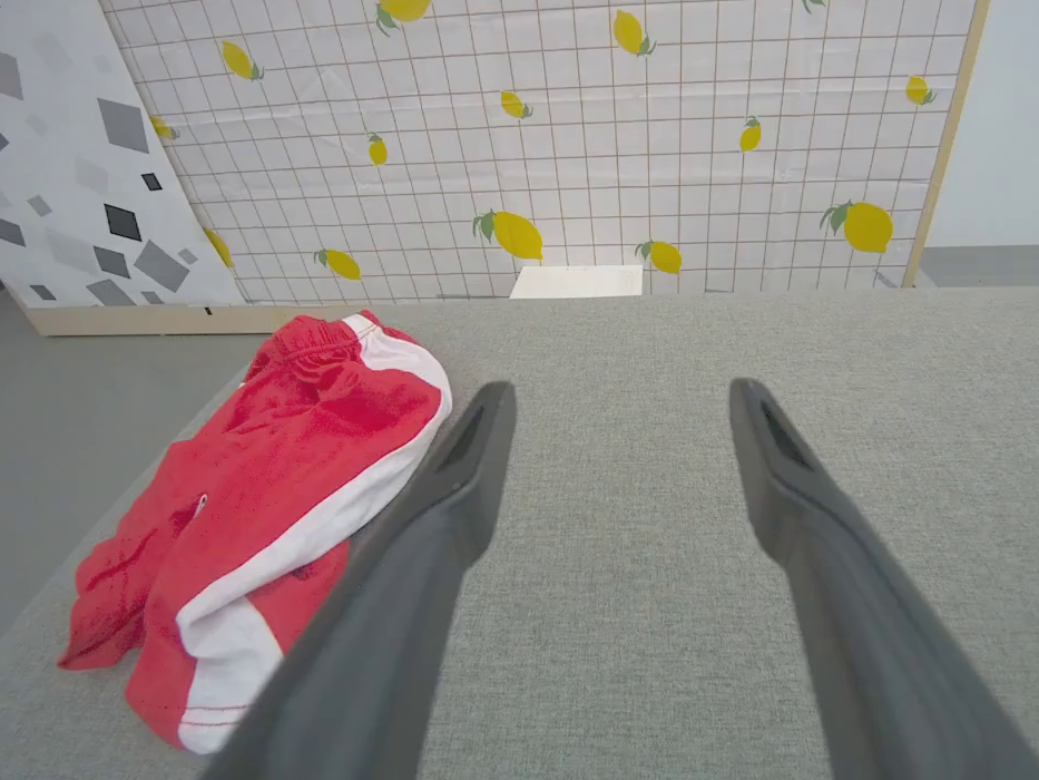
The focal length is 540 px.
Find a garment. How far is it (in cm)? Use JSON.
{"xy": [205, 583], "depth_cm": 20.6}
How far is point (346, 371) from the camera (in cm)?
30.0
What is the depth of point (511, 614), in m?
0.225
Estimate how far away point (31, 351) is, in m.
1.159
